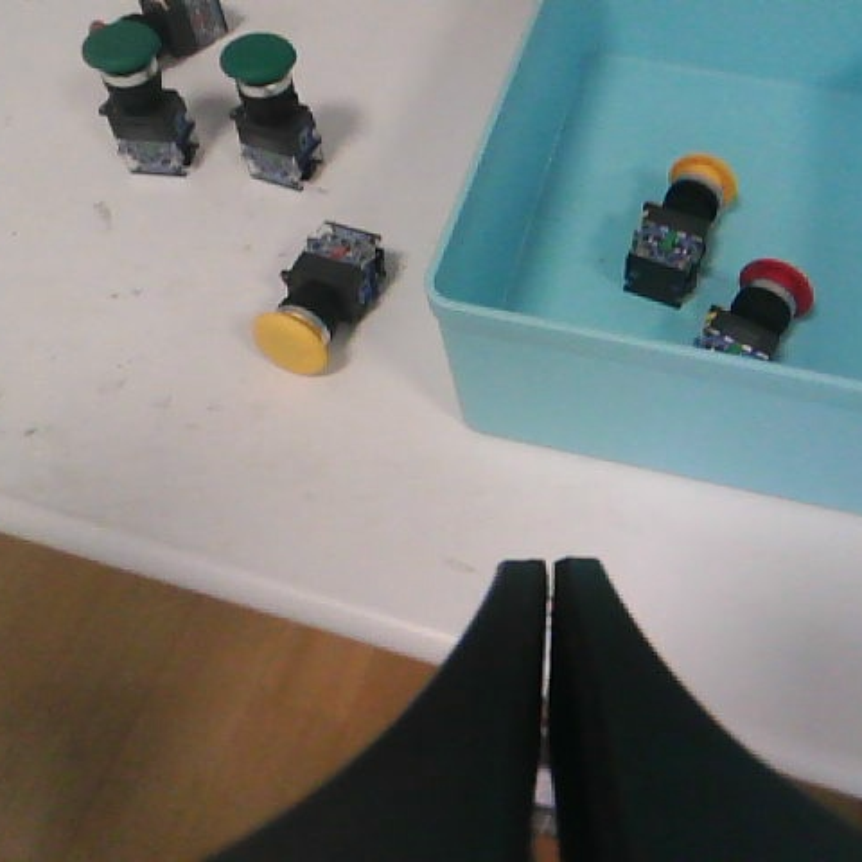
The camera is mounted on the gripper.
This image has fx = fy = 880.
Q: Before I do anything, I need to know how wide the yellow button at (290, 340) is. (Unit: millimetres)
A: 38 millimetres, roughly.
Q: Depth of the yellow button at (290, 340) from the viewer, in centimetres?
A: I'd estimate 42 centimetres.
